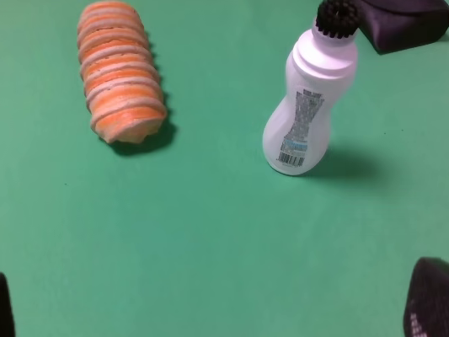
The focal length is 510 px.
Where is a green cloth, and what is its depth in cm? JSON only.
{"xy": [179, 259], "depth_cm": 38.6}
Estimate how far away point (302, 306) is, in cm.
37.0
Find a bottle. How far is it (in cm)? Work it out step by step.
Location: (322, 61)
Opposite edges: (286, 76), (340, 96)
Size in the image = sqrt((340 - 286)^2 + (96 - 76)^2) = 58 px
Real size: about 3.7 cm
Depth = focal length * real size / size in the image = 510 * 3.7 / 58 = 32.5 cm
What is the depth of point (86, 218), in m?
0.40
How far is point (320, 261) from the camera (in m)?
0.39
